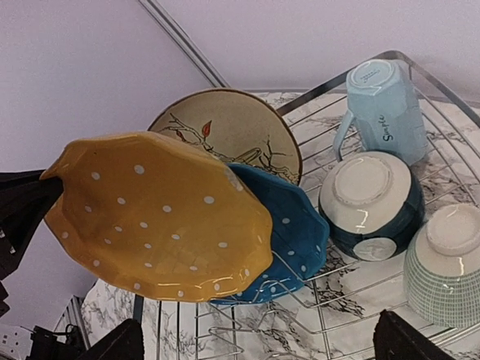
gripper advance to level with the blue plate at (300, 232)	14.9 centimeters
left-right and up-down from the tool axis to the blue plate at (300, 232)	4.1 centimeters to the right, 5.3 centimeters down
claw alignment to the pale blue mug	12.5 centimeters to the right, 5.0 centimeters up
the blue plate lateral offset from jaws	4.1 centimeters to the right
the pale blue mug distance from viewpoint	24.1 centimeters
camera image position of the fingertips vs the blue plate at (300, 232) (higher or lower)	lower
